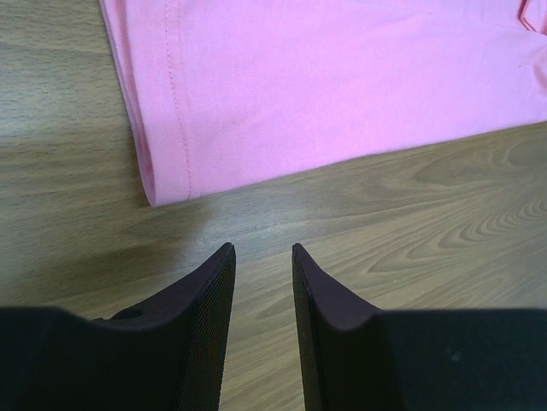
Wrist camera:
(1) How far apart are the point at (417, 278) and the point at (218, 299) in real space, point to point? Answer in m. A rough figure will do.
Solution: They're about 0.24 m apart.
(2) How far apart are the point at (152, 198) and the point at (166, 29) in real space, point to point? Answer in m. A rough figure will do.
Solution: They're about 0.08 m apart.
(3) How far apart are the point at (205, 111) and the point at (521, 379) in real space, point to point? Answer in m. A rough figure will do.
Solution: They're about 0.16 m apart.
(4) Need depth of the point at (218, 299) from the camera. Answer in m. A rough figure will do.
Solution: It's roughly 0.10 m from the lens.
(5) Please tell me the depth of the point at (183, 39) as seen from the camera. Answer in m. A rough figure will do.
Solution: About 0.16 m from the camera.
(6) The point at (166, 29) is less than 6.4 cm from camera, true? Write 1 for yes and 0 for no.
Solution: 0
